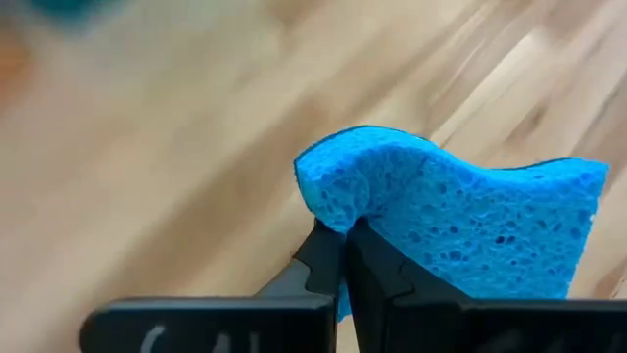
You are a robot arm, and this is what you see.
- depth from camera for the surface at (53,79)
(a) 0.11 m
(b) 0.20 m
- (b)
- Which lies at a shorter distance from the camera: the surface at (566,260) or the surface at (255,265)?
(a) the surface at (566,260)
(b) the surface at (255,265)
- (a)
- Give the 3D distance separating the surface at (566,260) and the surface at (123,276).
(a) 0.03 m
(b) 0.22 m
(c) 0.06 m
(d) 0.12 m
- (b)
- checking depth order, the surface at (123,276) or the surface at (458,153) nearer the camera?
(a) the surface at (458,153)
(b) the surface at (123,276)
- (b)
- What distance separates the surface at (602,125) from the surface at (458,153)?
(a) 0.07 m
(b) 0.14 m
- (b)
